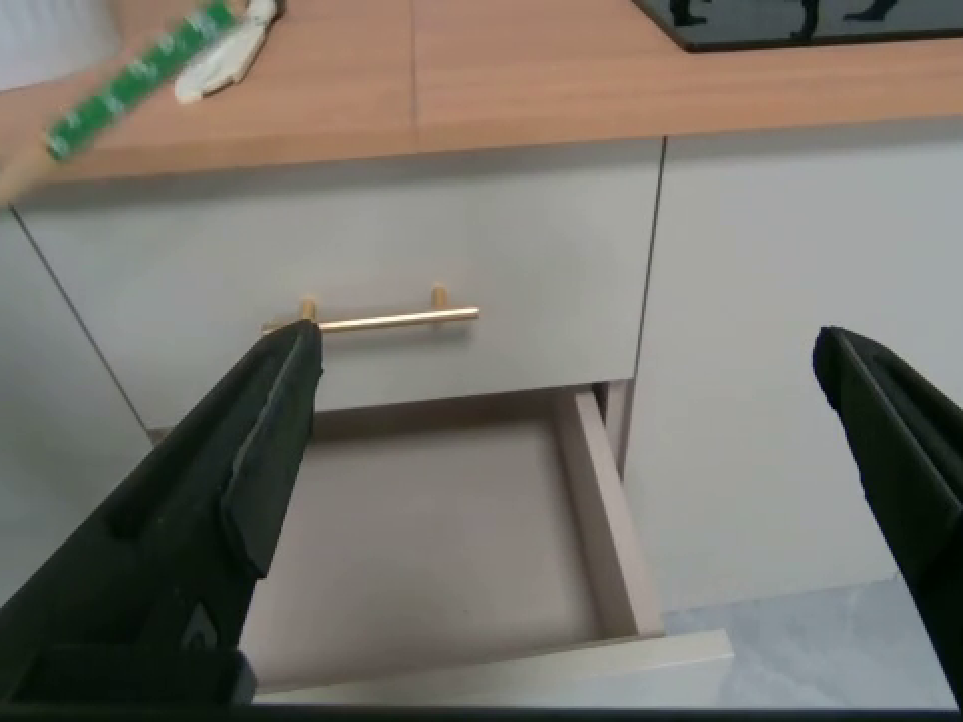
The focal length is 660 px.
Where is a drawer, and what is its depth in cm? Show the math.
Location: (187, 257)
Edge pixels: (77, 309), (647, 263)
Size in pixels = √((647 − 77)² + (309 − 263)²) = 572 px
True size ≈ 33.1 cm
Depth = focal length × true size / size in pixels = 660 × 33.1 / 572 = 38.2 cm
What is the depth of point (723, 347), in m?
0.451
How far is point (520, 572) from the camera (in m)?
0.508
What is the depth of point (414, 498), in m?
0.557
